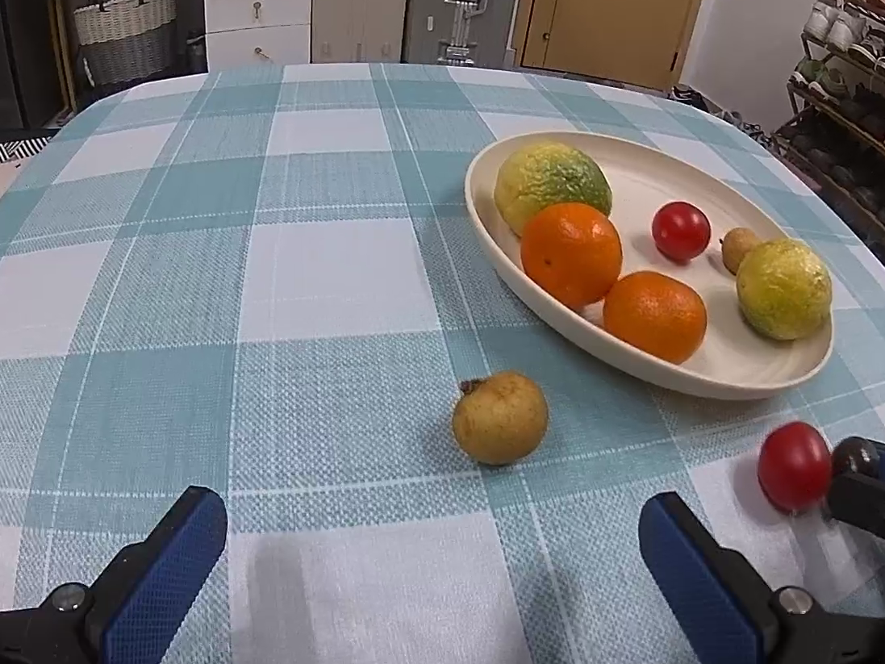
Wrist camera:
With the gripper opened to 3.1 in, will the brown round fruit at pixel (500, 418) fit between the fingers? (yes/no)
yes
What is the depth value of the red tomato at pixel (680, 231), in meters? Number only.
0.275
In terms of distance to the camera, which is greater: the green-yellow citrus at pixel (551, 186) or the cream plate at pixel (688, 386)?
green-yellow citrus
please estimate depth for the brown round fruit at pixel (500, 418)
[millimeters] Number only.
169
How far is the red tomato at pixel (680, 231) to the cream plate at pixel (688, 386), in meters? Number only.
0.129
